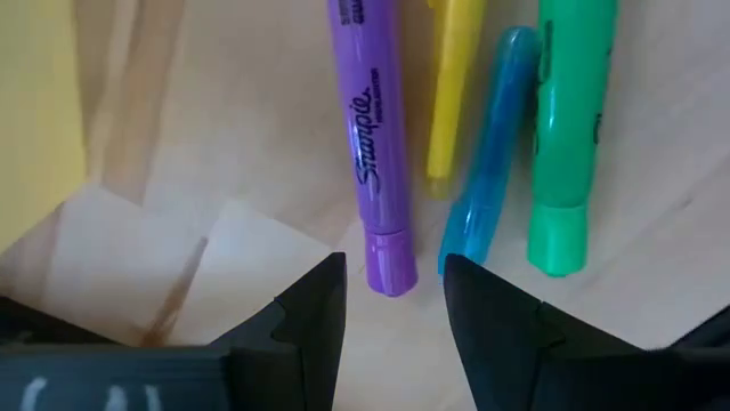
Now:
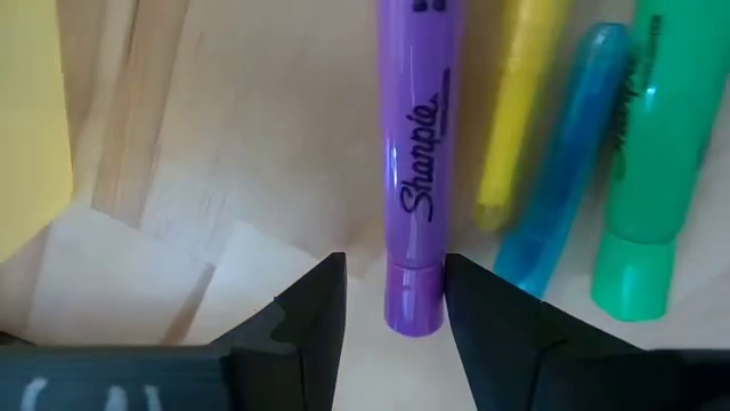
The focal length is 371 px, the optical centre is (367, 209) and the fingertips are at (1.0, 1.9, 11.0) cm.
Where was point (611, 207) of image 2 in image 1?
[534, 177]
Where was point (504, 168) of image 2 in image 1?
[446, 146]
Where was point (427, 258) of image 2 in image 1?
[394, 225]
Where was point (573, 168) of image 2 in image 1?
[500, 145]
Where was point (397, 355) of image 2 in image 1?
[379, 313]
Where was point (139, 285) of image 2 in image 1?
[142, 258]
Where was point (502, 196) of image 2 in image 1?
[446, 170]
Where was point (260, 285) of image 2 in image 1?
[248, 256]
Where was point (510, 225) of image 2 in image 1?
[453, 193]
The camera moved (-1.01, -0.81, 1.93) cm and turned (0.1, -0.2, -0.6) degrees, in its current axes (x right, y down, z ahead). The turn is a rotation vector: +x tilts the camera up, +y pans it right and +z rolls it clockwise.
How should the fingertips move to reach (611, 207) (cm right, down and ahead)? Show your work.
Match in image 1: (534, 177)
Lens distortion: small
Without the rotation = (534, 177) rotated by (-0.1, 0.2, 0.6) degrees = (536, 179)
Disparity in x = 536 - 611 = -75 px
Pixels from centre = 536 - 367 = 169 px
Depth = (focal length · move right - pixels from centre · move ahead) / disparity = (371 · (-1.01) - 169 · 1.93) / (-75) = (-374.71 - 326.17) / (-75) = -700.88 / (-75) = 9.3 cm
Right of the camera = (x - centre x) · depth / focal length = (611 - 367) · 9.3 / 371 = 6.1 cm
Down from the camera = (y - centre y) · depth / focal length = (207 - 209) · 9.3 / 371 = -0.1 cm
From the fingertips = (right, down, depth) - fingertips = (6.1, -0.1, 9.3) - (1.0, 1.9, 11.0) = (5.1, -2.0, -1.7) cm
Is that point where the fingertips would close? no
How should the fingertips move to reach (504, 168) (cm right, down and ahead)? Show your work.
Match in image 1: (446, 146)
Lens distortion: small
Without the rotation = (446, 146) rotated by (-0.1, 0.2, 0.6) degrees = (448, 147)
Disparity in x = 448 - 504 = -56 px
Pixels from centre = 448 - 367 = 81 px
Depth = (focal length · move right - pixels from centre · move ahead) / disparity = (371 · (-1.01) - 81 · 1.93) / (-56) = (-374.71 - 156.33) / (-56) = -531.04 / (-56) = 9.5 cm
Right of the camera = (x - centre x) · depth / focal length = (504 - 367) · 9.5 / 371 = 3.5 cm
Down from the camera = (y - centre y) · depth / focal length = (168 - 209) · 9.5 / 371 = -1.0 cm
From the fingertips = (right, down, depth) - fingertips = (3.5, -1.0, 9.5) - (1.0, 1.9, 11.0) = (2.5, -2.9, -1.5) cm
Is that point where the fingertips would close? no
